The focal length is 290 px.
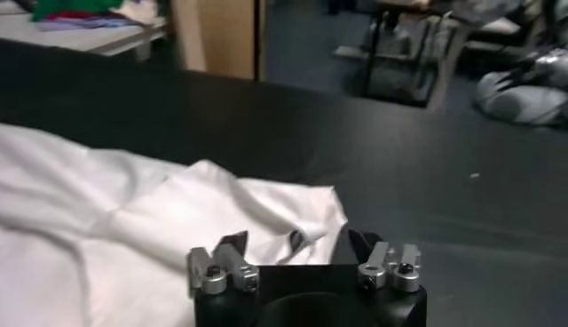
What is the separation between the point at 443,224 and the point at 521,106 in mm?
2398

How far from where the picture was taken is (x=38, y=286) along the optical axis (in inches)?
9.87

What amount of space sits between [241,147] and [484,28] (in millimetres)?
1325

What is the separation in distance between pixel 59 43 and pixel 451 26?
1428mm

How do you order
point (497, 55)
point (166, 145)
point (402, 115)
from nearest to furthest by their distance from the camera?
1. point (166, 145)
2. point (402, 115)
3. point (497, 55)

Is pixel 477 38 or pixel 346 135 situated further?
pixel 477 38

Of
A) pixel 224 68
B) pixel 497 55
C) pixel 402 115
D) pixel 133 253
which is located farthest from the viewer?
pixel 497 55

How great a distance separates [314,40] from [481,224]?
3.812 m

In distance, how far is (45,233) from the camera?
0.286 metres

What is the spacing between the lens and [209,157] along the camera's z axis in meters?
0.407

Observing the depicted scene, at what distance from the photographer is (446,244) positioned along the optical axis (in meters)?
0.313

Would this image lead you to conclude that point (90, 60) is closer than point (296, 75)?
Yes

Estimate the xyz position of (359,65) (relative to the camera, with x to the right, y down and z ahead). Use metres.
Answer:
(0.795, -1.097, 3.128)

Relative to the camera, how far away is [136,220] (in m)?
0.293

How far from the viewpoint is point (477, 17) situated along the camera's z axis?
4.185 ft

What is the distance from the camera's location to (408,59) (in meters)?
3.321

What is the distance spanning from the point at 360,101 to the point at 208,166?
342mm

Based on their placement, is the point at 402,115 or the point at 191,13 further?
the point at 191,13

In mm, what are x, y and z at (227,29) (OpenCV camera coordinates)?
(-369, -876, 1851)

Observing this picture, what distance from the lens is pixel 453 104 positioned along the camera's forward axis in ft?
8.180

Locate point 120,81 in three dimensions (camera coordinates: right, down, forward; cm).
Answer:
(-33.5, -17.5, 58.7)

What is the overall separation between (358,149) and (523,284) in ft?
0.803

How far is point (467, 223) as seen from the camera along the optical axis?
1.105ft
